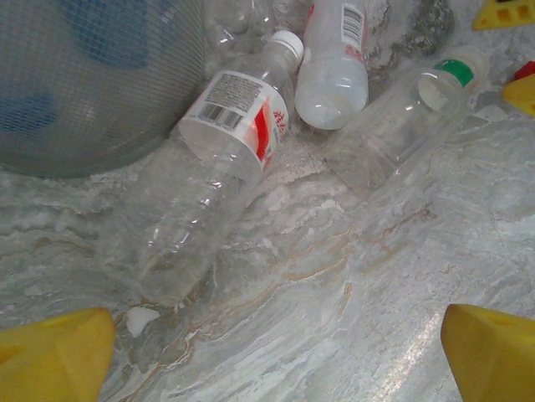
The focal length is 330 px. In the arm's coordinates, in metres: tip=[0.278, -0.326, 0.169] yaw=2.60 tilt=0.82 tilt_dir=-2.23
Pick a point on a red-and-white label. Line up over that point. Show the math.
Red-and-white label: at (261, 132)
Going straight down, the gripper lands at: (251, 327)
Error right in the picture ≈ 0.002 m
Error up in the picture ≈ 0.121 m
Picture right, in the arm's axes = (cos(yaw), sin(yaw)) = (cos(2.60), sin(2.60)) = (-0.857, 0.516)
Picture up, in the arm's axes = (-sin(yaw), cos(yaw)) = (-0.516, -0.857)
Move = error right * picture right + error up * picture up = 0.002 * (-0.857, 0.516) + 0.121 * (-0.516, -0.857) = (-0.064, -0.103) m
Target = tip + move = (0.278, -0.326) + (-0.064, -0.103) = (0.214, -0.429) m
Distance to move = sqrt((-0.064)^2 + (-0.103)^2) = 0.121 m
Lined up before moving (within 0.02 m)? 0.121 >= 0.02, so no
